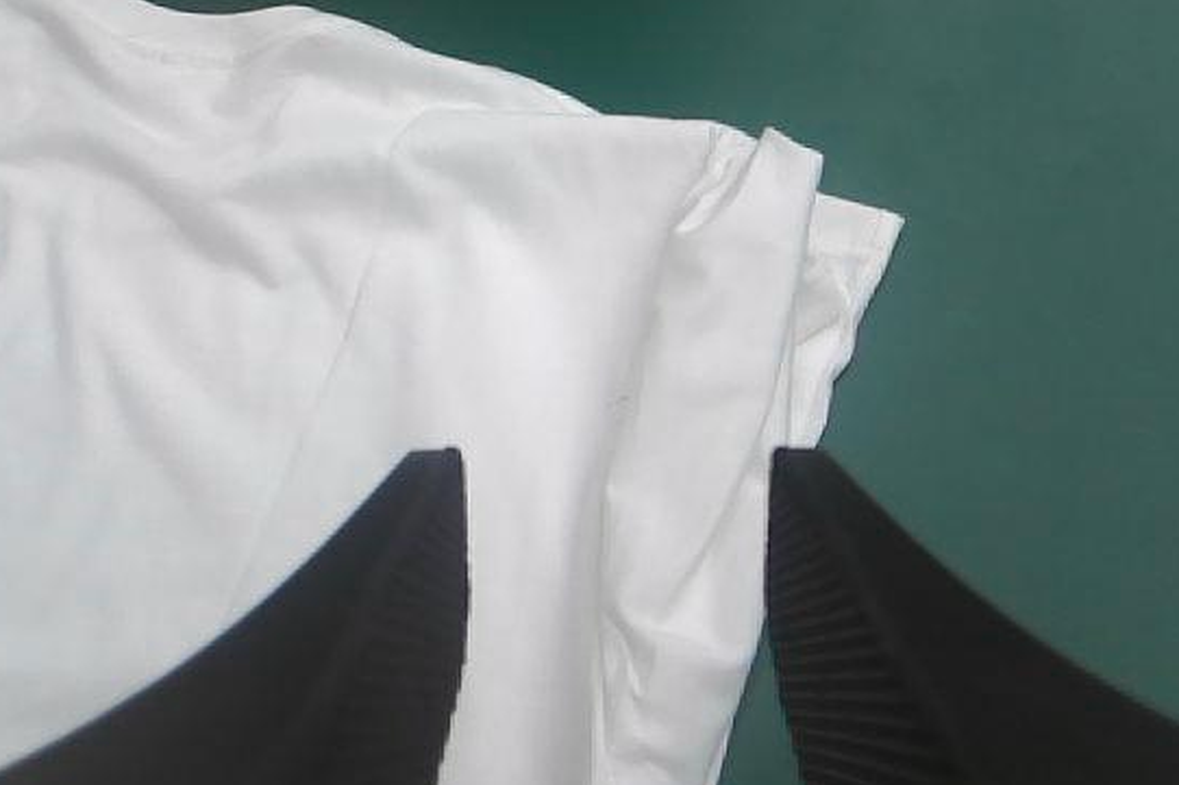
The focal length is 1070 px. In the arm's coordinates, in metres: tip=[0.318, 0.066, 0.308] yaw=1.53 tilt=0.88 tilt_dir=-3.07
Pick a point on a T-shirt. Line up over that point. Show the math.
T-shirt: pixel (229, 270)
Spot straight below the gripper: (687, 724)
Error right in the image ≈ -0.173 m
Error up in the image ≈ 0.161 m
Image right, in the arm's axes = (cos(yaw), sin(yaw)) = (cos(1.53), sin(1.53)) = (0.041, 0.999)
Image up, in the arm's axes = (-sin(yaw), cos(yaw)) = (-0.999, 0.041)
Move = error right * image right + error up * image up = -0.173 * (0.041, 0.999) + 0.161 * (-0.999, 0.041) = (-0.168, -0.166) m
Goal = tip + move = (0.318, 0.066) + (-0.168, -0.166) = (0.150, -0.100) m
Distance to move = sqrt((-0.168)^2 + (-0.166)^2) = 0.236 m
Lined up already (within 0.02 m)? 0.236 >= 0.02, so no
